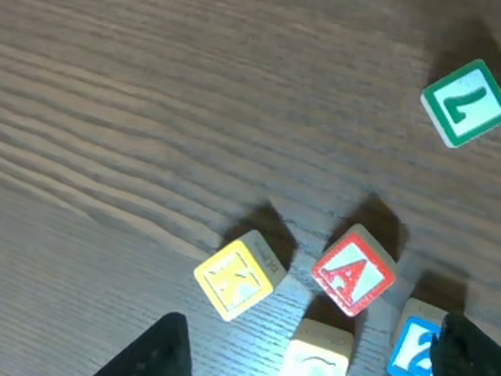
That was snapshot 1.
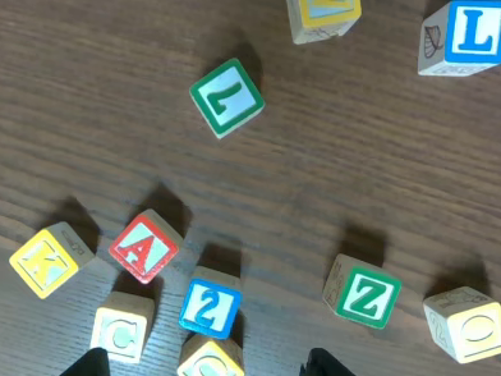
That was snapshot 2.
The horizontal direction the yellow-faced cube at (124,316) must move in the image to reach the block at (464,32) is right.
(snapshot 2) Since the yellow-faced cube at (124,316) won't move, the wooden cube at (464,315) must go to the left in the image to meet it.
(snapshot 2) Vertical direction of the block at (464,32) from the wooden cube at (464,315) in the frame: up
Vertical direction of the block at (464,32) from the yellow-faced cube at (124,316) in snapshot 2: up
